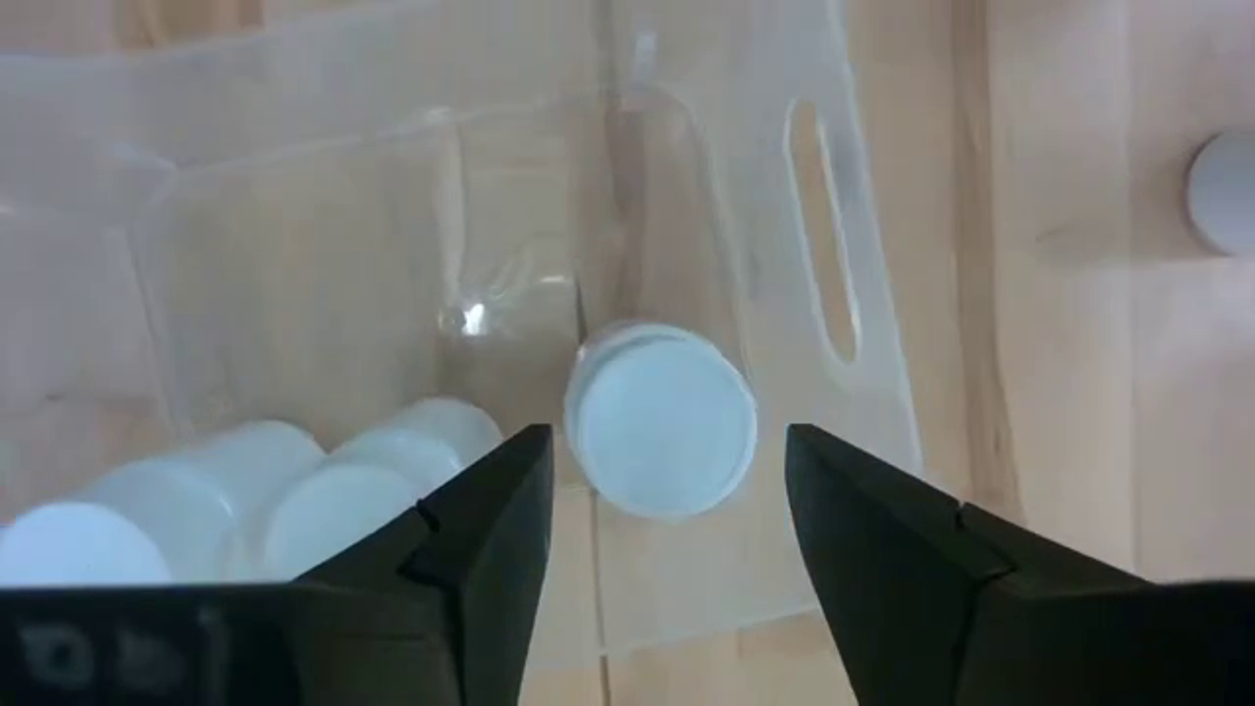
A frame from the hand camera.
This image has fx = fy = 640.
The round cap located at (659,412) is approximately 3.6 cm in width.
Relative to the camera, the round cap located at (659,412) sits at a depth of 12.4 cm.
